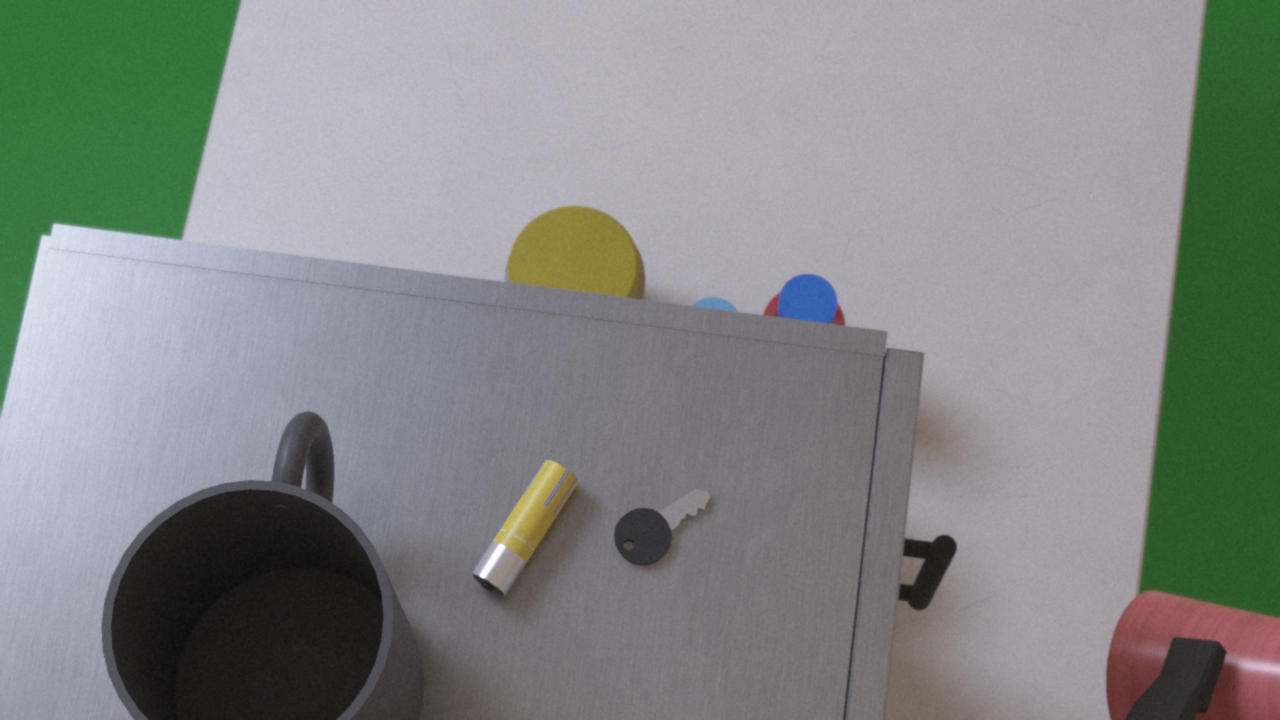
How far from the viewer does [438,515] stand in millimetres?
892

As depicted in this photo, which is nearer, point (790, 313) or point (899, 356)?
point (899, 356)

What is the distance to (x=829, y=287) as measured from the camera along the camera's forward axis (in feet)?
4.137

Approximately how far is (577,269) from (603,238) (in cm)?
2.2

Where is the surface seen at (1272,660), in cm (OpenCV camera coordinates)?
(25.4, 12.1, 98.7)

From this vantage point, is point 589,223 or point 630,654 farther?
point 589,223

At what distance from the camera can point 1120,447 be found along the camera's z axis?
53.69 inches

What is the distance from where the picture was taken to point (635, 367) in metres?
0.909

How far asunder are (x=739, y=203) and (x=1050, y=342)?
19.3 cm

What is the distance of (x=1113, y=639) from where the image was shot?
1.027 m

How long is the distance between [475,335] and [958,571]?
0.505 metres

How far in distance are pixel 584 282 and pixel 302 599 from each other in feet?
1.431

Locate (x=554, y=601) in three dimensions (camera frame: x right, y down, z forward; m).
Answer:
(-0.031, 0.087, 0.882)

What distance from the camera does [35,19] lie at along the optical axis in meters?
2.424

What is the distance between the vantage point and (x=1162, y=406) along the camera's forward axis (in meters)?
2.298

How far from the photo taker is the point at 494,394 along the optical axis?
90.6 centimetres

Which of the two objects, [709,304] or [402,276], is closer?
[402,276]
